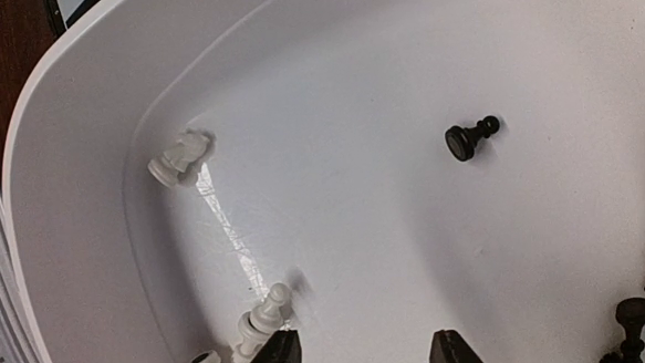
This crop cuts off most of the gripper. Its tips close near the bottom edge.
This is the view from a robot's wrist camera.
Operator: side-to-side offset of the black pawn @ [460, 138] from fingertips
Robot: About 0.040 m right, I think.
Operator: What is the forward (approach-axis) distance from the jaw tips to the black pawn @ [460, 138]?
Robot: That'd be 0.080 m.
